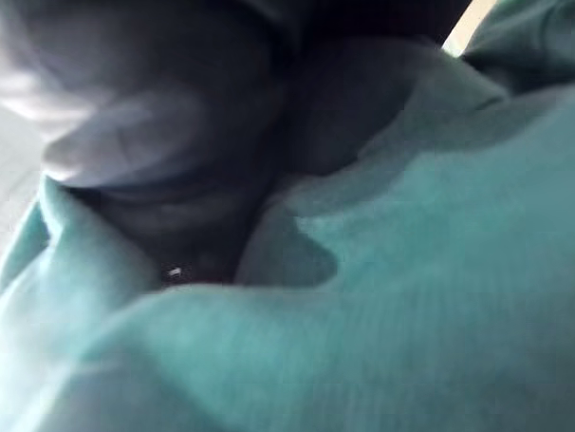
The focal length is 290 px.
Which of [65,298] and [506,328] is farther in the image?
[65,298]

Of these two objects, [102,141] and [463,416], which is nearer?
[463,416]

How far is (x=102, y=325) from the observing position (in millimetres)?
59

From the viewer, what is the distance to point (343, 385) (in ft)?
0.118

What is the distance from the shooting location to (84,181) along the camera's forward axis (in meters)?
0.062

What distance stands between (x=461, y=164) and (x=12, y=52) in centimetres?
8.3

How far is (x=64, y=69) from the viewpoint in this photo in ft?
0.234

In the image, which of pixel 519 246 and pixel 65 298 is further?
pixel 65 298

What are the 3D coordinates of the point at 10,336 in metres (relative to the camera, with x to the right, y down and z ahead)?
(-0.045, 0.020, 0.044)

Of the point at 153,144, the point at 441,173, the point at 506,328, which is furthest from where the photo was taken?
the point at 153,144

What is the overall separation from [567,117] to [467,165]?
33 mm

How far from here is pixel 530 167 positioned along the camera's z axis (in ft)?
0.219

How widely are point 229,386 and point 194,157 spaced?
4.7cm

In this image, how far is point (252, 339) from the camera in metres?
0.033

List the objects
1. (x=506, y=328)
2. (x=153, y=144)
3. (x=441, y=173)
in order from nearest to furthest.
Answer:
(x=506, y=328) < (x=441, y=173) < (x=153, y=144)

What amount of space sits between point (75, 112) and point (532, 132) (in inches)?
4.72

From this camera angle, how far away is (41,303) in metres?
0.056

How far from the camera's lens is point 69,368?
0.178 ft

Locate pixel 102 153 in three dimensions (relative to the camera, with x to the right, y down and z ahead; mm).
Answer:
(-41, -14, 62)

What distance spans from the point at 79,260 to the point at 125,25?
5.6cm

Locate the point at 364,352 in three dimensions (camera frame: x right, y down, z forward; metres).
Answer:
(0.008, 0.015, 0.031)

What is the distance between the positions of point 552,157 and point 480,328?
0.205 feet

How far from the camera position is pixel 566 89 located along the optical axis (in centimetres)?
7.5
